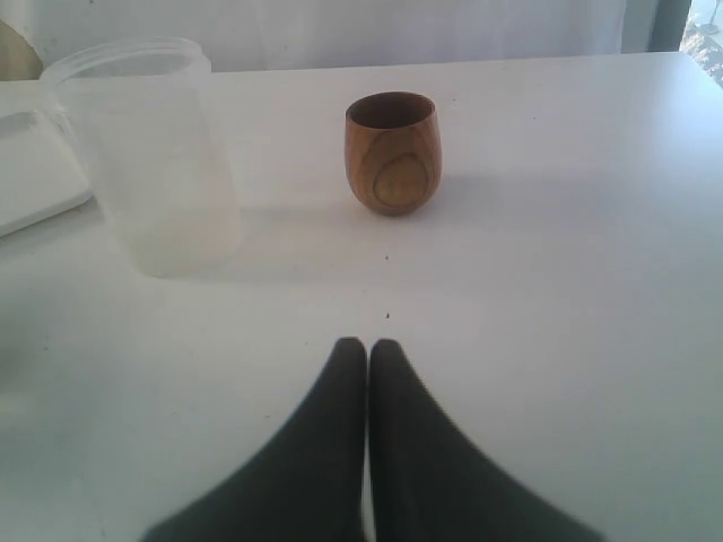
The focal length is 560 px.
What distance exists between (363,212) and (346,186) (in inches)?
1.96

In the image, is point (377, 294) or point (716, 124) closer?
point (377, 294)

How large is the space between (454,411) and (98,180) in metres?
0.265

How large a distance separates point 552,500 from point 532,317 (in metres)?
0.125

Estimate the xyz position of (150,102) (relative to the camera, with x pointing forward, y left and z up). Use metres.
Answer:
(0.335, 0.125, 0.086)

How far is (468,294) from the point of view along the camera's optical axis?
1.271 feet

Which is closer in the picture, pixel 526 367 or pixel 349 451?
pixel 349 451

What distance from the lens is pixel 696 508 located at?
0.839ft

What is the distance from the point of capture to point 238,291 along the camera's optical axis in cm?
41.3

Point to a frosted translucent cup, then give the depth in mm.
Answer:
(147, 159), 357 mm

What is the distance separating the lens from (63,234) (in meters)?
0.503

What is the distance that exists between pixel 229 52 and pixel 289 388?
0.611 metres

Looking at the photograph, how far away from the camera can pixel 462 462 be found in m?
0.073

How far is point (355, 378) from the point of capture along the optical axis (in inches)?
3.93

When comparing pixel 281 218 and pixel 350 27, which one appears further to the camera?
pixel 350 27

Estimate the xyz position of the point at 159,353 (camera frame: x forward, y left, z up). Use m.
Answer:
(0.369, 0.132, -0.071)

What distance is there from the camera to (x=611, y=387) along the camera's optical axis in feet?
1.030

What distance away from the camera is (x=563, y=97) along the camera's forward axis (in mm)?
642

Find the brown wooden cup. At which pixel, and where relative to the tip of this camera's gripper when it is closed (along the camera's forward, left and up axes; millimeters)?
(392, 151), offset (299, -23, 105)
